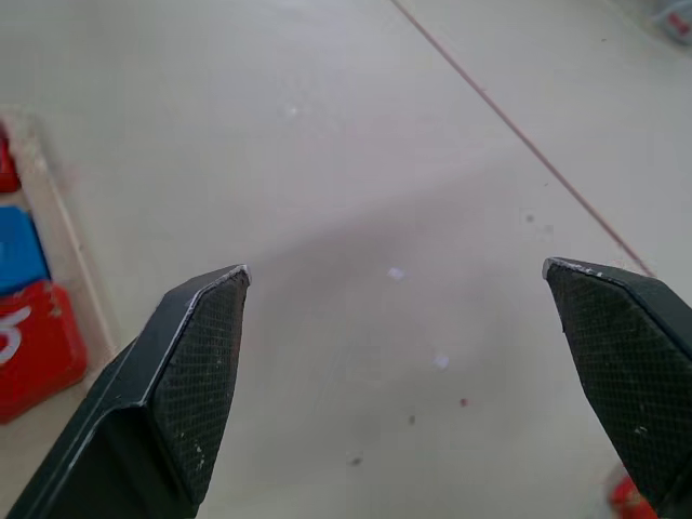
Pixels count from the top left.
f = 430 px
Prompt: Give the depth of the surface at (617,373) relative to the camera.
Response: 2.9 in.

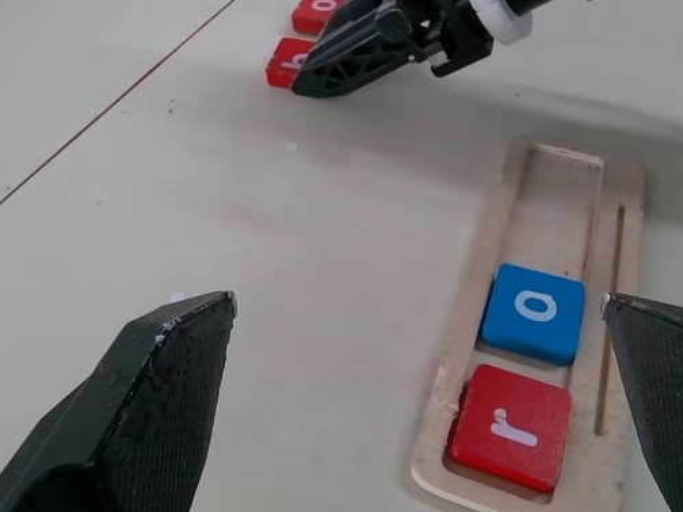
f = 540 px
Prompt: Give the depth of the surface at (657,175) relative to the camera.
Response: 9.0 in.

